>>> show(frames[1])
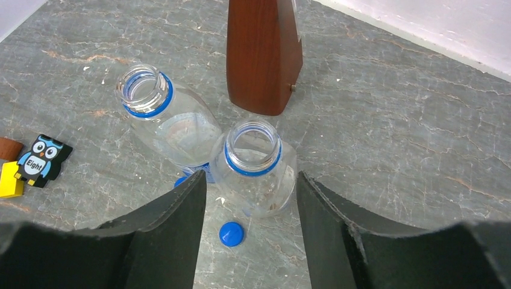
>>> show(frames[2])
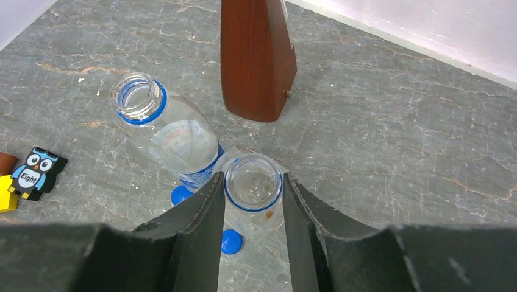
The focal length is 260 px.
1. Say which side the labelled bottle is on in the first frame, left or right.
left
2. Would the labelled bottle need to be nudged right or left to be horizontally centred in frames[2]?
right
